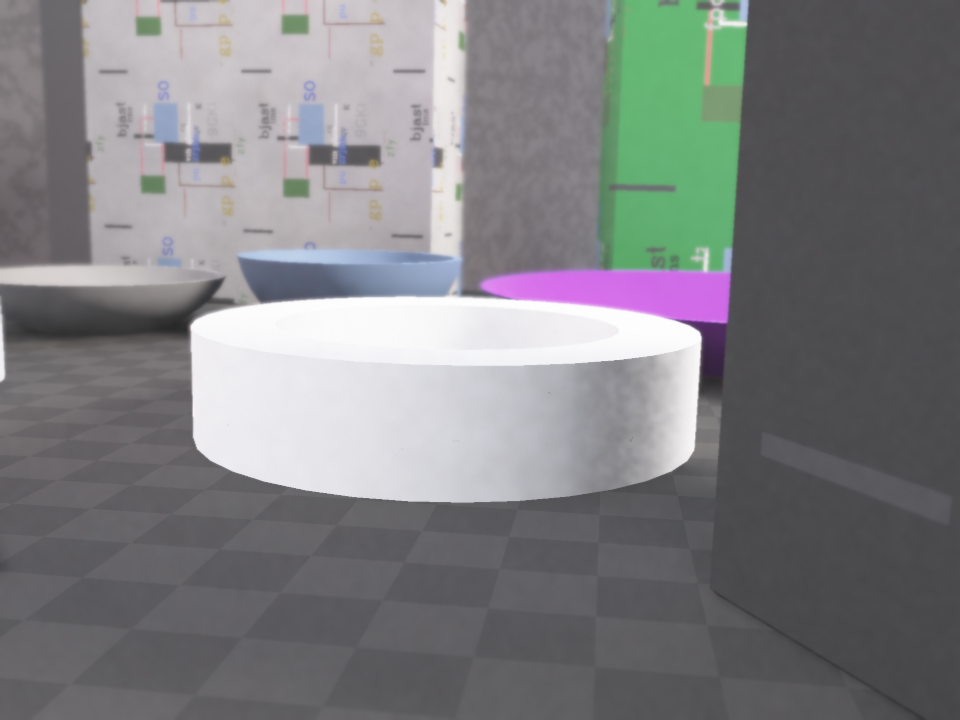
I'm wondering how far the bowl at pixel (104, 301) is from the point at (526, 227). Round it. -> 434 cm.
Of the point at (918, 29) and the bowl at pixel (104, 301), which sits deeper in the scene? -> The bowl at pixel (104, 301).
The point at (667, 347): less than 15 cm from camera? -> No.
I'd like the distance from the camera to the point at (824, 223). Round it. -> 11 cm.
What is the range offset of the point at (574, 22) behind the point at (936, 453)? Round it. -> 460 cm.
